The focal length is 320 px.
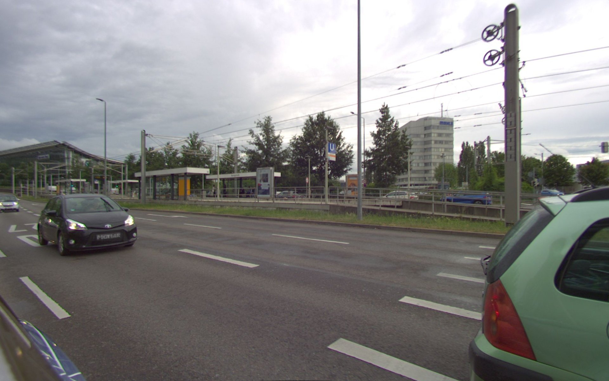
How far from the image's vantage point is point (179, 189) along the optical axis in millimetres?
27402

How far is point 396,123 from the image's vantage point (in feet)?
130

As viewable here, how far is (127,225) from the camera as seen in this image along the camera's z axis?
27.4ft

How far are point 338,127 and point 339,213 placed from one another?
32.2 metres

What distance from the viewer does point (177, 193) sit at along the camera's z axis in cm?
2752

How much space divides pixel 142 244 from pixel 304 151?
36183mm

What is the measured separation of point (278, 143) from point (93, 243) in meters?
46.8

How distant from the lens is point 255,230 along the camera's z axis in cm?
1202

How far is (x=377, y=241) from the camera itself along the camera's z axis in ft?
30.1

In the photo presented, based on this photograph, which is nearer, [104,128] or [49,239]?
[49,239]

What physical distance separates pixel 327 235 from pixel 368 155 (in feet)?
102

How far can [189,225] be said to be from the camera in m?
14.5

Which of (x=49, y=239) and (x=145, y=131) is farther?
(x=145, y=131)

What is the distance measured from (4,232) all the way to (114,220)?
977cm

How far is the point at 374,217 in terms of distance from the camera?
14210 millimetres

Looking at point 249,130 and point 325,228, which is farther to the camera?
point 249,130

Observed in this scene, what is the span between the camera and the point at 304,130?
48.1 metres

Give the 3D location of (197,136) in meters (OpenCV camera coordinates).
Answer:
(-22.82, -11.54, 70.84)

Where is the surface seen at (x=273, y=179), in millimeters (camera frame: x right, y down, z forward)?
(-1630, -590, 19631)

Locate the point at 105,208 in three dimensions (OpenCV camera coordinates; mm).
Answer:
(-5449, 522, 8862)

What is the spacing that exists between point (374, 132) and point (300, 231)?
32.7m

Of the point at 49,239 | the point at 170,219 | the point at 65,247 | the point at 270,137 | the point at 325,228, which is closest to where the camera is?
the point at 65,247

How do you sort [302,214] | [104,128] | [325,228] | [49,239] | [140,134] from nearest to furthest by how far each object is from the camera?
1. [49,239]
2. [325,228]
3. [302,214]
4. [140,134]
5. [104,128]
